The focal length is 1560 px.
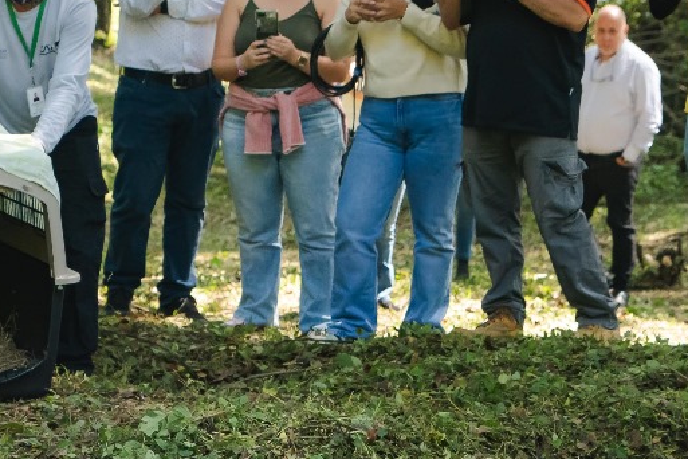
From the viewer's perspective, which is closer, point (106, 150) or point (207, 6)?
point (207, 6)

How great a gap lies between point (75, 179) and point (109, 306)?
1346mm

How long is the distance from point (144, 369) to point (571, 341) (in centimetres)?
192

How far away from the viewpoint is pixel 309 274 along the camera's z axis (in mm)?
7726

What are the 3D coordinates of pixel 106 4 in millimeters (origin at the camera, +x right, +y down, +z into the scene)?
(-3182, -3004, 20921)

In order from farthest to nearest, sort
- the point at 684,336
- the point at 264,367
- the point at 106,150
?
1. the point at 106,150
2. the point at 684,336
3. the point at 264,367

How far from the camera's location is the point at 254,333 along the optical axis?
24.9 feet

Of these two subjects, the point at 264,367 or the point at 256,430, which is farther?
the point at 264,367

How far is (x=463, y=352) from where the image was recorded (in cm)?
680

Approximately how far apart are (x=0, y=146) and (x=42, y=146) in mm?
386

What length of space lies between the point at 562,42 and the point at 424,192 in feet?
3.14

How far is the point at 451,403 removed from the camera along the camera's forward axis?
20.3 feet

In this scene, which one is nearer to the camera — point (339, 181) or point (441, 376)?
point (441, 376)

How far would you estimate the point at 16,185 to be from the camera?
608 cm

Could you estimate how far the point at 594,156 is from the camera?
9.95 metres

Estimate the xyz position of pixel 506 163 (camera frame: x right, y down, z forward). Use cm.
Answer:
(76, -31, 742)

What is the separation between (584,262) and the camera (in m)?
7.43

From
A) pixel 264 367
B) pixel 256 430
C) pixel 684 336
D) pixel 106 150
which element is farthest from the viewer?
pixel 106 150

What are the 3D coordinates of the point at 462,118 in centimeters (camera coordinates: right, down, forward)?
(55, -52, 742)

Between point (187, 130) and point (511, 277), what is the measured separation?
1.84 meters

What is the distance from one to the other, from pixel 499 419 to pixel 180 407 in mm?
1216

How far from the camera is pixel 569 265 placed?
744 cm

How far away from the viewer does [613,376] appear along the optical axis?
6.34 metres
